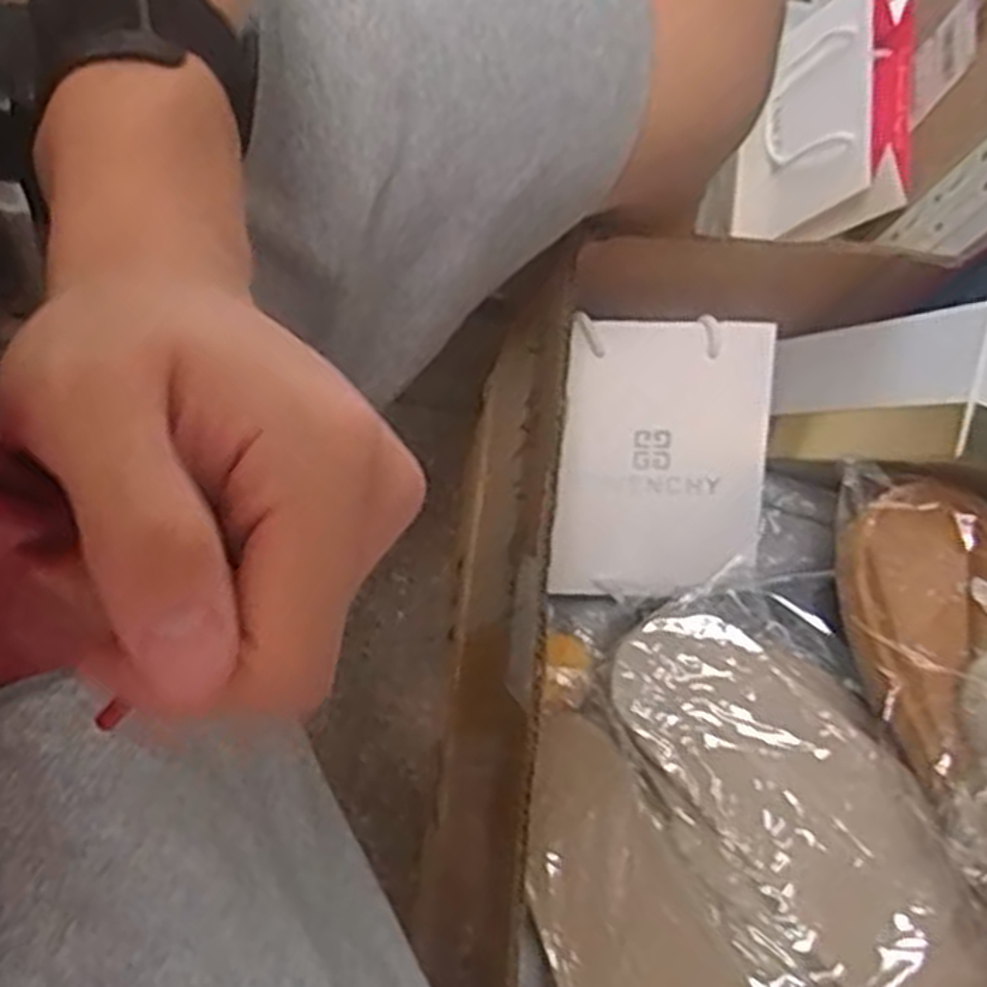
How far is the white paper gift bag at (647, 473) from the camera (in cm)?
66.8
